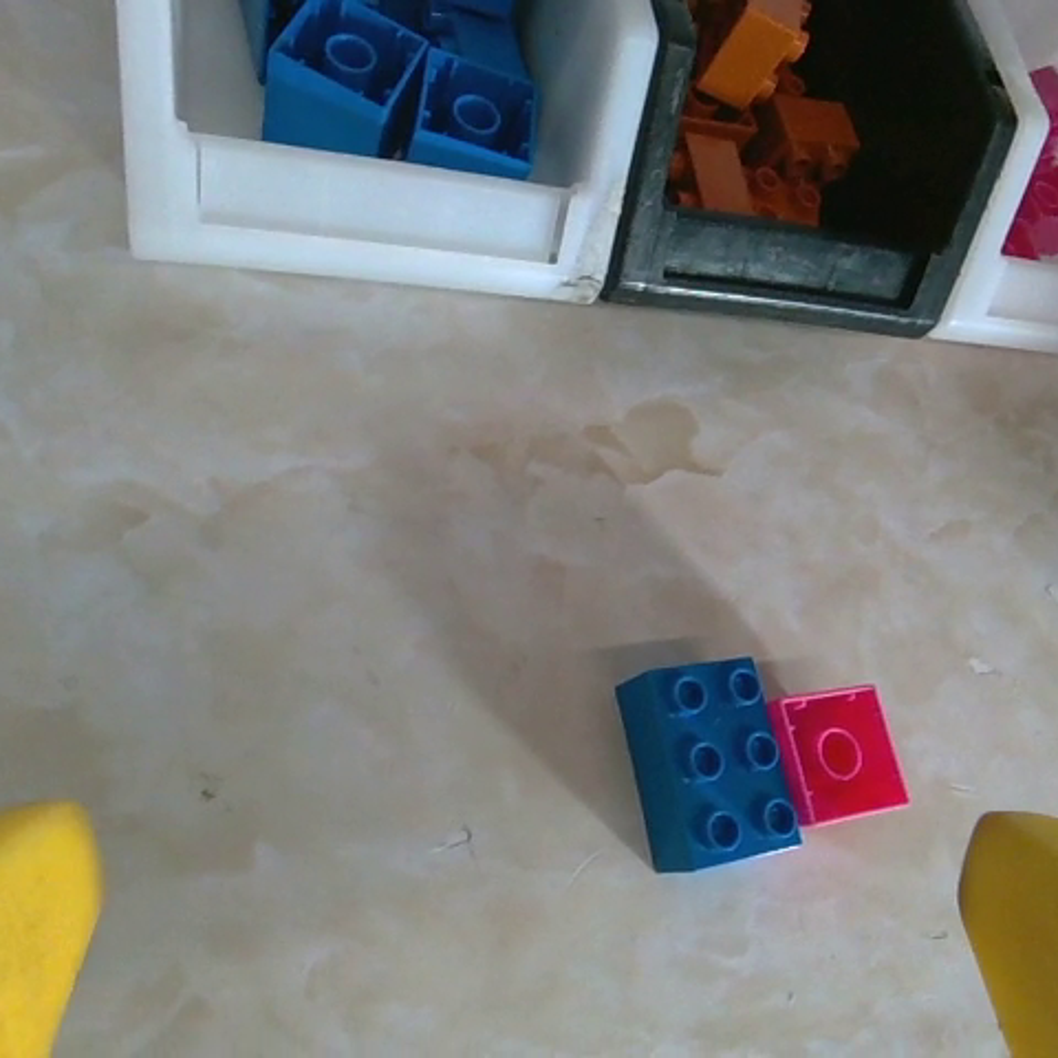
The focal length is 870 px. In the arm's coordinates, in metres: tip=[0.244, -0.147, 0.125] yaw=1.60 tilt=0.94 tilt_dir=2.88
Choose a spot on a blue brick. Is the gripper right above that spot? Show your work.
Blue brick: pixel (344, 67)
Going straight down, the gripper lands at: (342, 891)
Gap right in the picture ≈ -0.025 m
Gap up in the picture ≈ 0.193 m
Picture right, in the arm's axes = (cos(yaw), sin(yaw)) = (cos(1.60), sin(1.60)) = (-0.029, 1.000)
Picture up, in the arm's axes = (-sin(yaw), cos(yaw)) = (-1.000, -0.029)
Move = gap right × picture right + gap up × picture up = -0.025 × (-0.029, 1.000) + 0.193 × (-1.000, -0.029) = (-0.192, -0.031) m
Target = tip + move = (0.244, -0.147) + (-0.192, -0.031) = (0.052, -0.178) m
Distance to move = √((-0.192)² + (-0.031)²) = 0.194 m
Lined up (within 0.02 m)? 0.194 ≥ 0.02, so no
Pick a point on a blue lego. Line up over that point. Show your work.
Blue lego: pixel (717, 799)
Going straight down, the gripper lands at: (342, 891)
Gap right in the picture ≈ 0.084 m
Gap up in the picture ≈ 0.022 m
Picture right, in the arm's axes = (cos(yaw), sin(yaw)) = (cos(1.60), sin(1.60)) = (-0.029, 1.000)
Picture up, in the arm's axes = (-sin(yaw), cos(yaw)) = (-1.000, -0.029)
Move = gap right × picture right + gap up × picture up = 0.084 × (-0.029, 1.000) + 0.022 × (-1.000, -0.029) = (-0.024, 0.083) m
Target = tip + move = (0.244, -0.147) + (-0.024, 0.083) = (0.220, -0.064) m
Distance to move = √((-0.024)² + 0.083²) = 0.086 m
Already lined up (within 0.02 m)? 0.086 ≥ 0.02, so no
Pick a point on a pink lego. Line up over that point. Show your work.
Pink lego: pixel (843, 770)
Going straight down, the gripper lands at: (342, 891)
Gap right in the picture ≈ 0.120 m
Gap up in the picture ≈ 0.030 m
Picture right, in the arm's axes = (cos(yaw), sin(yaw)) = (cos(1.60), sin(1.60)) = (-0.029, 1.000)
Picture up, in the arm's axes = (-sin(yaw), cos(yaw)) = (-1.000, -0.029)
Move = gap right × picture right + gap up × picture up = 0.120 × (-0.029, 1.000) + 0.030 × (-1.000, -0.029) = (-0.033, 0.119) m
Target = tip + move = (0.244, -0.147) + (-0.033, 0.119) = (0.211, -0.028) m
Distance to move = √((-0.033)² + 0.119²) = 0.123 m
Already lined up (within 0.02 m)? 0.123 ≥ 0.02, so no
